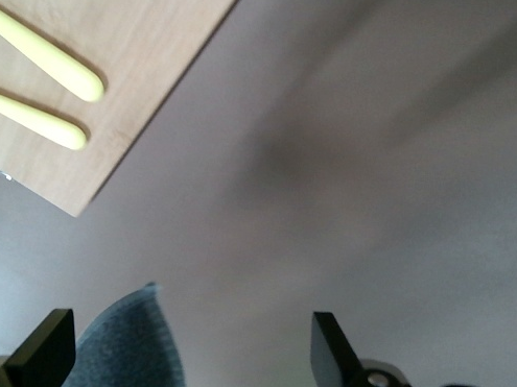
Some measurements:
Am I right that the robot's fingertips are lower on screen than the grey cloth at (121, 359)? no
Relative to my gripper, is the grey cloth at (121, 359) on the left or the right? left
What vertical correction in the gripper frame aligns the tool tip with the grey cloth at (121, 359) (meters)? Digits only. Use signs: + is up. -0.021
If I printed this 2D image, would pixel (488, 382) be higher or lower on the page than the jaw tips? lower
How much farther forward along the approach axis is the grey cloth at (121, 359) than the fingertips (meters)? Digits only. 0.006
